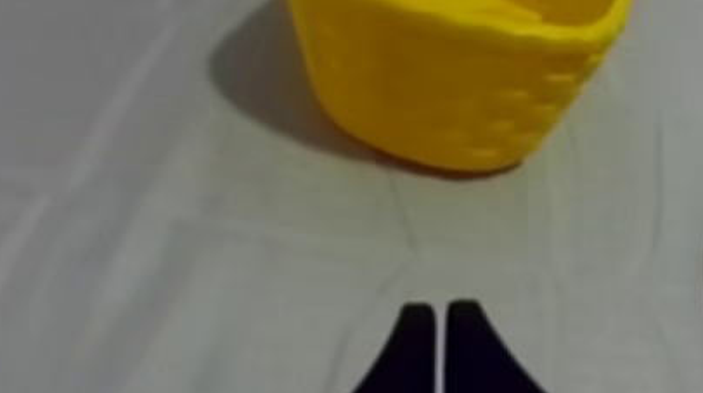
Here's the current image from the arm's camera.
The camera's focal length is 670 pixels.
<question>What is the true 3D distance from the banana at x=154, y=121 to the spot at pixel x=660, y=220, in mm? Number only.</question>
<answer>Not in frame</answer>
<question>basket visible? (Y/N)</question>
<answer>Y</answer>
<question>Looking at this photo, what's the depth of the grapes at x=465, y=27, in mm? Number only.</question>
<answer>Not found</answer>
